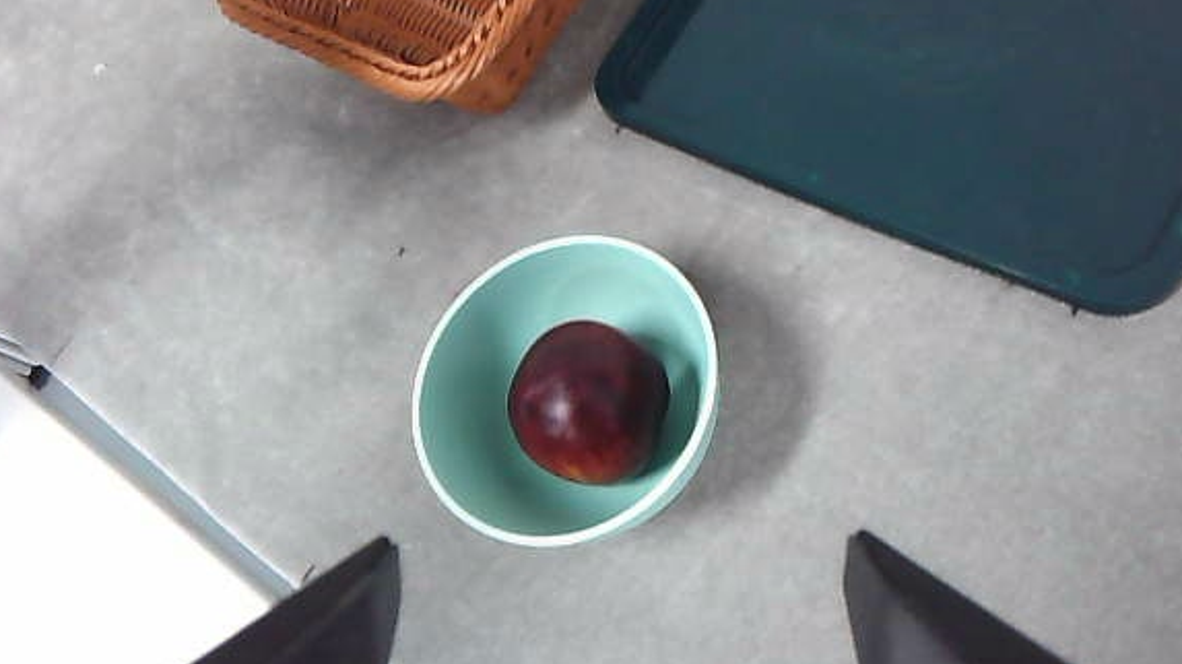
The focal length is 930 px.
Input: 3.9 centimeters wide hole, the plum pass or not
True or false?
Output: False.
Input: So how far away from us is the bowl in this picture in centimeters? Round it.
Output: 37 centimeters.
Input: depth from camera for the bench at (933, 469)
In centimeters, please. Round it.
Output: 34 centimeters.
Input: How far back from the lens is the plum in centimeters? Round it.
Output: 33 centimeters.
